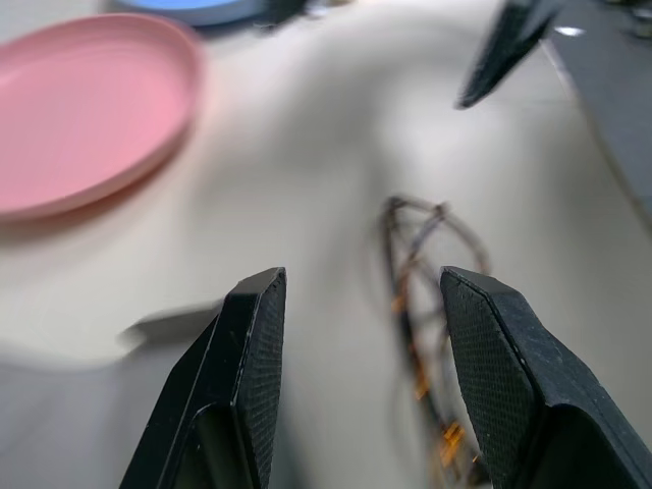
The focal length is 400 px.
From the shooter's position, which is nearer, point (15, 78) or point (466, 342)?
point (466, 342)

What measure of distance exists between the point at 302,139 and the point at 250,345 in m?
0.19

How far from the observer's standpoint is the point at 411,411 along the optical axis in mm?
157

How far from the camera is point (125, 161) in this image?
24.0 centimetres

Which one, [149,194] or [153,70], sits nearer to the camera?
[149,194]

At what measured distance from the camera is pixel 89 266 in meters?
0.21

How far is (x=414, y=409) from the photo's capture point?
0.16m

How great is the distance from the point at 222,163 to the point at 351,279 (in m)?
0.11

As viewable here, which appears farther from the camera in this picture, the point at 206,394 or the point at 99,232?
the point at 99,232

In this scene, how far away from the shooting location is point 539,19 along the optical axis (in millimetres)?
118

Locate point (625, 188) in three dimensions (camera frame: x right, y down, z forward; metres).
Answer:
(0.154, -0.030, 0.205)

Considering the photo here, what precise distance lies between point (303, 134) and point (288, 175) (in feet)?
0.11

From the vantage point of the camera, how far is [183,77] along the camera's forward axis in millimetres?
266

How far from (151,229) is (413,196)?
14.2 centimetres

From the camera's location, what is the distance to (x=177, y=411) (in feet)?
0.20

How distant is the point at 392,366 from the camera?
16.7 cm

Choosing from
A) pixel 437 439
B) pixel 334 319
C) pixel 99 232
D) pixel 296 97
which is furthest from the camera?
pixel 296 97

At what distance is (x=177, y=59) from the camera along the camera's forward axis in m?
0.28

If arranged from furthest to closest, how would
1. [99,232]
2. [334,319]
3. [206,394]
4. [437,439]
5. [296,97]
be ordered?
[296,97] > [99,232] > [334,319] > [437,439] > [206,394]

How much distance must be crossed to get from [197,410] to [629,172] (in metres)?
0.24

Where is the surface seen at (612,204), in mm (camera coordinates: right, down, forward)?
(144, -21, 201)

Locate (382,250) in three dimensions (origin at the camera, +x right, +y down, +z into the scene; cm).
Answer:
(2.7, 0.2, 19.6)

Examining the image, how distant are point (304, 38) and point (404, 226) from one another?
184 millimetres
